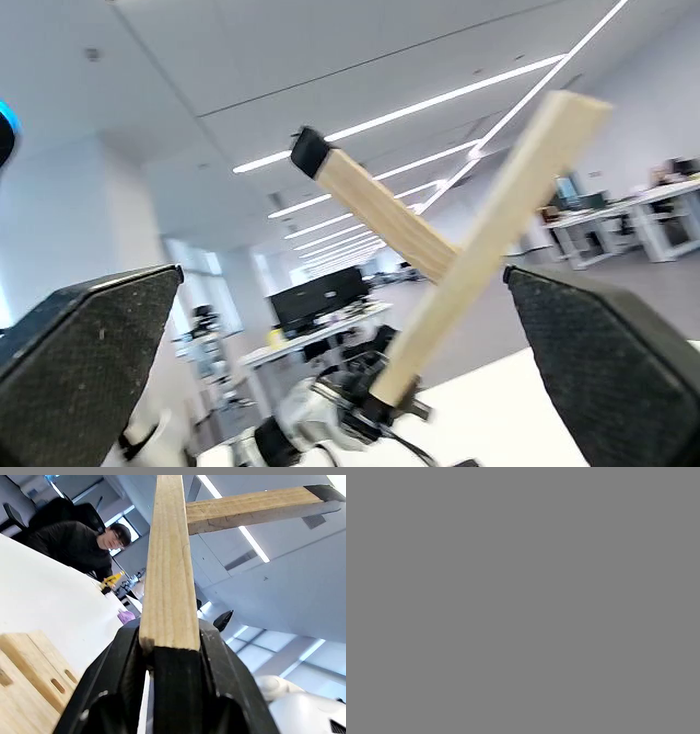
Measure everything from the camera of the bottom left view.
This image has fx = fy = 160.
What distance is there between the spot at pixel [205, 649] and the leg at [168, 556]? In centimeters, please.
5.2
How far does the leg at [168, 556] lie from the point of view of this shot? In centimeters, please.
8.7
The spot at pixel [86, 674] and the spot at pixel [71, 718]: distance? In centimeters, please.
1.7
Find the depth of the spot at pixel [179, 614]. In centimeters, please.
6.9
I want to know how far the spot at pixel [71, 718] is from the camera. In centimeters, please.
6.3
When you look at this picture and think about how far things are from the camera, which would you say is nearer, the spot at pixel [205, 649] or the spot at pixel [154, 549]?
spot at pixel [205, 649]
